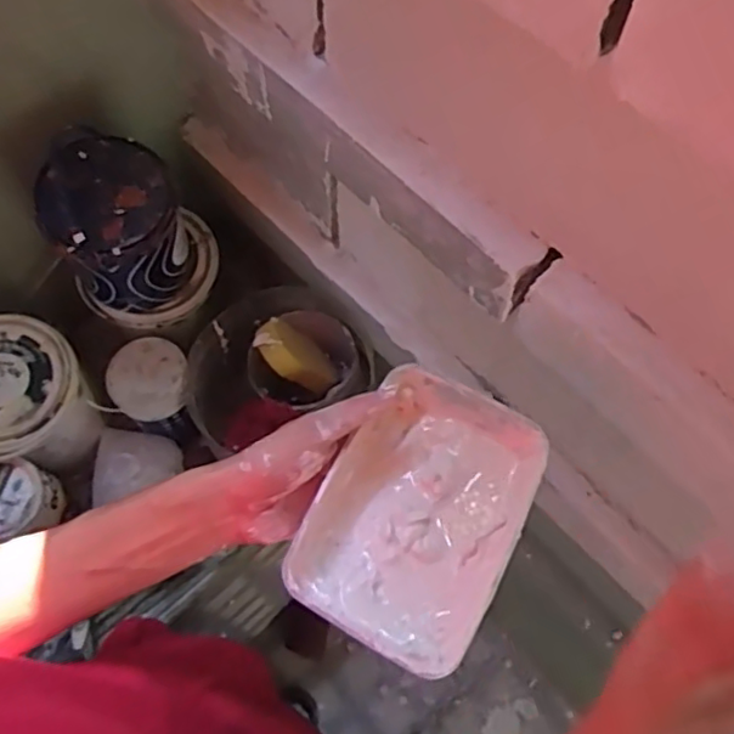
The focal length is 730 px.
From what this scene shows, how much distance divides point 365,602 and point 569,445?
402mm

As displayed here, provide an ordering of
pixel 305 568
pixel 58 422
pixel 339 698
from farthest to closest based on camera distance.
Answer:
pixel 339 698 > pixel 58 422 > pixel 305 568

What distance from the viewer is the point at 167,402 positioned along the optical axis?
943mm

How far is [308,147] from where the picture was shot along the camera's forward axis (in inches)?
29.02

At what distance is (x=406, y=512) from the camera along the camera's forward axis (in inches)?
18.25

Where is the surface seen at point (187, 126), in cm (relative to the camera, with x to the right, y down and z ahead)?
(-24.4, -32.7, 98.9)

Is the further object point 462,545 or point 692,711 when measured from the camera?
point 462,545

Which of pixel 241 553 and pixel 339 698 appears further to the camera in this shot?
pixel 339 698

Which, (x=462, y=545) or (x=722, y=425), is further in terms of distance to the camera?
(x=722, y=425)

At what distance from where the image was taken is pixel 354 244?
0.896m

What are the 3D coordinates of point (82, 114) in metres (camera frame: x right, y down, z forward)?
(-0.336, -0.297, 0.855)

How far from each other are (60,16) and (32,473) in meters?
0.535

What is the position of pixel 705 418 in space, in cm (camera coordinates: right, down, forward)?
(24.1, 3.7, 51.7)

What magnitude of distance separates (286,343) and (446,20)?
1.551 ft

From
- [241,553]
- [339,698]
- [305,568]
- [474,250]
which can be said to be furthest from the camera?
[339,698]

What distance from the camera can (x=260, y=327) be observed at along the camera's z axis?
91.8 centimetres

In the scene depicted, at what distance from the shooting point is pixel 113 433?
1.034m

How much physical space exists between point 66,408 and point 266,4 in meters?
0.526

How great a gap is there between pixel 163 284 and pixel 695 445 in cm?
65.5

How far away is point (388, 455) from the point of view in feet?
1.595

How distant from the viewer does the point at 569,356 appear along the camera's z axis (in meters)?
0.566

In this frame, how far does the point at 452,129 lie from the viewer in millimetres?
600

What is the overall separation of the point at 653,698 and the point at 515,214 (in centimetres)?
40.8
